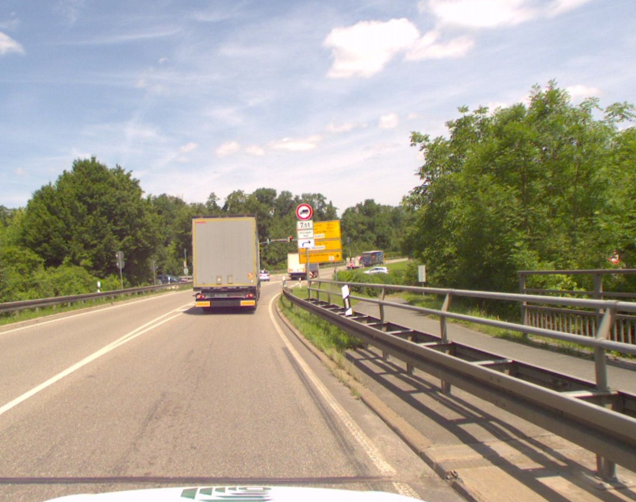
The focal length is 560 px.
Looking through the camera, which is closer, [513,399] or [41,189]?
[513,399]

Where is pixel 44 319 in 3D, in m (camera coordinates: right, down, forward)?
(-9.99, 2.45, 18.75)

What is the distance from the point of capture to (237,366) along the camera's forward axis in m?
9.16

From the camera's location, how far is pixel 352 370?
813cm

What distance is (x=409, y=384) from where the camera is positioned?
729 centimetres

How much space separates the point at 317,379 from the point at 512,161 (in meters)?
9.05

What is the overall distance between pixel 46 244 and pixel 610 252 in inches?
1357

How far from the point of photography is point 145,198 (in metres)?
48.5

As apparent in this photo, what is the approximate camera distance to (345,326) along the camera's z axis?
1053cm

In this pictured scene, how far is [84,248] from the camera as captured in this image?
37665 millimetres

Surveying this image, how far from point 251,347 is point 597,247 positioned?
767cm

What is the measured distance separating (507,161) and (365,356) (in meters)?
7.52

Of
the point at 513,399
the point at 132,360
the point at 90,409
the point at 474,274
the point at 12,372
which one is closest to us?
the point at 513,399

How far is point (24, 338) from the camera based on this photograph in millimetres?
12899

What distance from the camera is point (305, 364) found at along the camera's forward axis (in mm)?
9630

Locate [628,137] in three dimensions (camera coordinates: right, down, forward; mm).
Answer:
(6716, -2455, 14084)

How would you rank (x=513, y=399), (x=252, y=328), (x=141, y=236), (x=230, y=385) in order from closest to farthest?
(x=513, y=399) < (x=230, y=385) < (x=252, y=328) < (x=141, y=236)

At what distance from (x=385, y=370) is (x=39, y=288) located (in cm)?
2520

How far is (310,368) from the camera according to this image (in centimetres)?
915

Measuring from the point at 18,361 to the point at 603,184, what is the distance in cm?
1303

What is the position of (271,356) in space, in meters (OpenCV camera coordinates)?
(-0.94, 1.95, 10.30)

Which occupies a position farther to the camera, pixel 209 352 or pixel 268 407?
pixel 209 352

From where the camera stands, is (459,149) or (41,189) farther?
(41,189)
